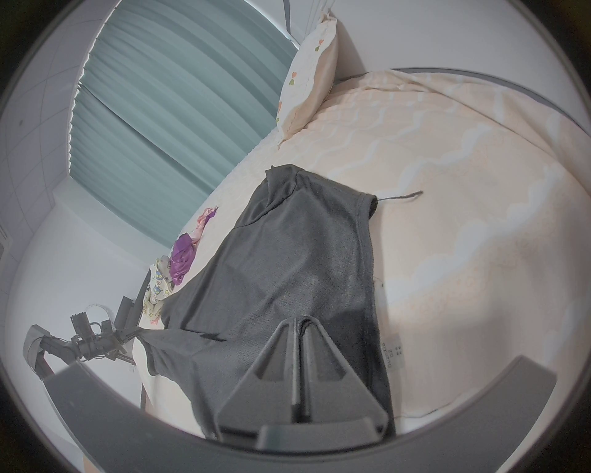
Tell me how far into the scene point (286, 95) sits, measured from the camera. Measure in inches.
15.6 inches.
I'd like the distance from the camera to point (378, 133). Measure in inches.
7.0 inches.
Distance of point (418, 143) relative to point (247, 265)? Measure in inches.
9.7 inches.
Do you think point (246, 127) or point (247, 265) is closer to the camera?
Point (247, 265).
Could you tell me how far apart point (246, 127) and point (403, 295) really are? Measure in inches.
62.9 inches.
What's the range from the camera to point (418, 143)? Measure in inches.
4.9 inches.
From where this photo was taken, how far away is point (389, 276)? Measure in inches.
3.6 inches.
